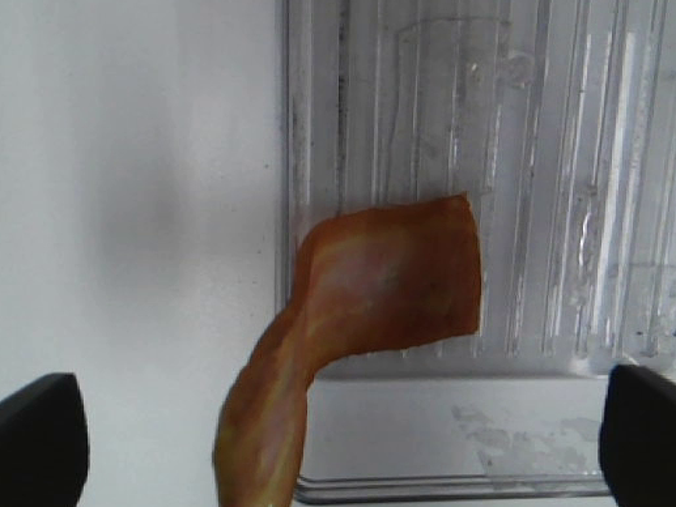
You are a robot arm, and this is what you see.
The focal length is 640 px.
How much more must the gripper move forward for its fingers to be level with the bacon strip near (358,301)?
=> 0.067 m.
